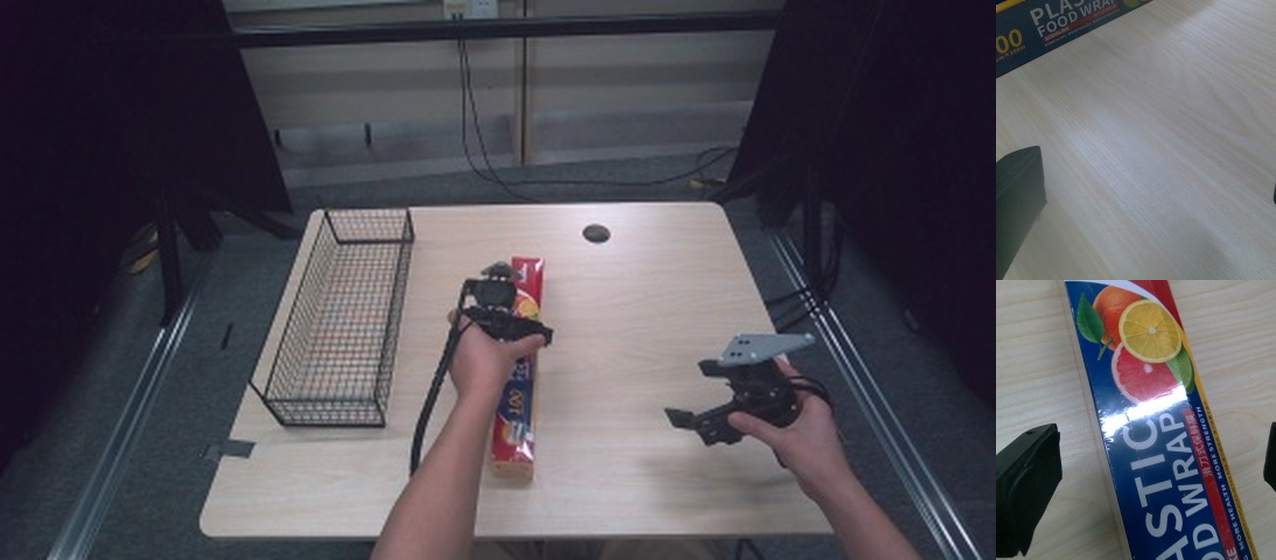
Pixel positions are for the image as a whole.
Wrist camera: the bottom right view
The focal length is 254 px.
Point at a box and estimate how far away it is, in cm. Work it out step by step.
Location: (1165, 449)
Opposite edges: (1101, 436), (1208, 407)
Size in the image = sqrt((1208 - 1101)^2 + (436 - 407)^2) = 111 px
True size ≈ 4.8 cm
Depth = focal length * true size / size in the image = 254 * 4.8 / 111 = 11.0 cm
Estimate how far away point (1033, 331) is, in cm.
16.0
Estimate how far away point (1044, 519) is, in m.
0.14
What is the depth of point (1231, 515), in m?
0.10
